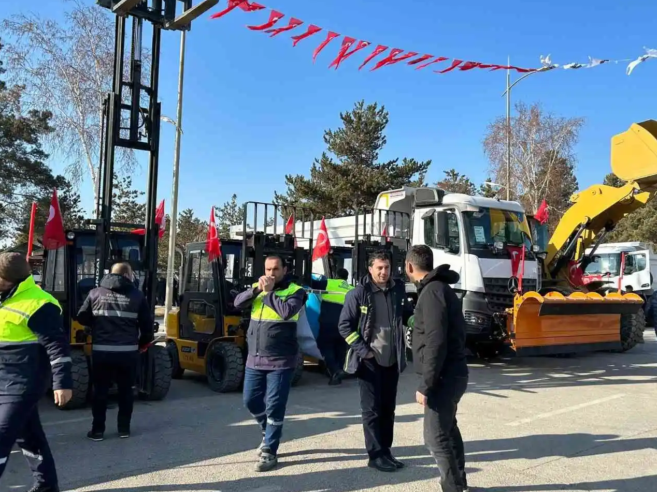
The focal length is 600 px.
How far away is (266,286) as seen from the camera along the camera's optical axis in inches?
204

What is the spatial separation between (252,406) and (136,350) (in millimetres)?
1464

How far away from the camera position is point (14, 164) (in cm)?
2643

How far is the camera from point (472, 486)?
4.48m

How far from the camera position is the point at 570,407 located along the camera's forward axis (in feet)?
24.0

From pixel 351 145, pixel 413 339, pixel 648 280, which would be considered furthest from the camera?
pixel 351 145

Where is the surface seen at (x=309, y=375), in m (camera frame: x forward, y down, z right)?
(9.90, 2.12, -0.31)

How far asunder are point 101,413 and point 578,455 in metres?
4.39

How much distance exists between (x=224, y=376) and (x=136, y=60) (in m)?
4.20

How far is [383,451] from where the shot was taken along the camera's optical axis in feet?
16.1

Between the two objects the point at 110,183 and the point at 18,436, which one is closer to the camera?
the point at 18,436

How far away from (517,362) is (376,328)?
7.37 metres

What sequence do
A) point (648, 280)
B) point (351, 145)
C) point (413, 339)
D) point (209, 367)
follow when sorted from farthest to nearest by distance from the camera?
point (351, 145) > point (648, 280) > point (209, 367) > point (413, 339)

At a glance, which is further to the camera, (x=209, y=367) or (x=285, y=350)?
(x=209, y=367)

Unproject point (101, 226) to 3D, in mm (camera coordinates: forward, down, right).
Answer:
(7038, -217, -2579)

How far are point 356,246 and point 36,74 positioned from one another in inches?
784

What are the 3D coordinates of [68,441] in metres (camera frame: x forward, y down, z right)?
(5.76, 1.83, -2.43)

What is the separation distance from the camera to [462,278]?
33.5 feet

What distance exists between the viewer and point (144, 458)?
5.20 m

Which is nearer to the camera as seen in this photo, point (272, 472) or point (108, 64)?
point (272, 472)

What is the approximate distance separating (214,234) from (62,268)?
1.95 metres

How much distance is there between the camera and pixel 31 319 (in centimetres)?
397

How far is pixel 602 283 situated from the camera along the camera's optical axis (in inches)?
548
